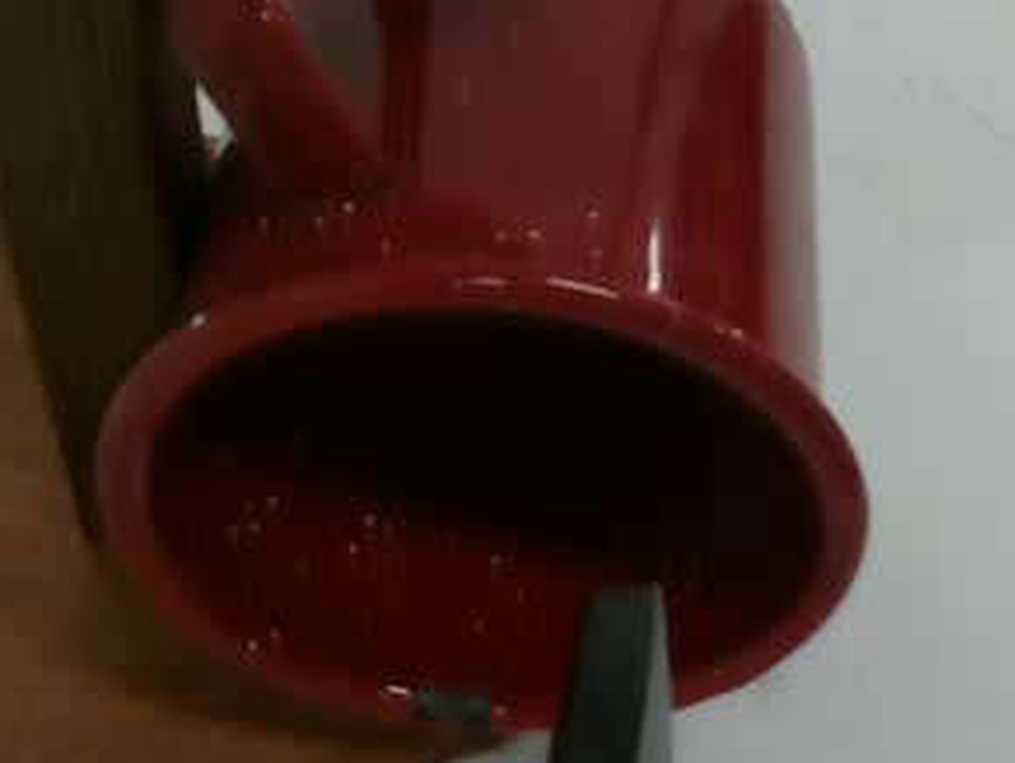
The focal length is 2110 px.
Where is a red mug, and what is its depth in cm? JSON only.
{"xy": [484, 376], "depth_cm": 35.3}
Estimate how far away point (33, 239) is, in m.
0.281
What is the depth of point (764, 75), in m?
0.301
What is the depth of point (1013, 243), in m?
0.433
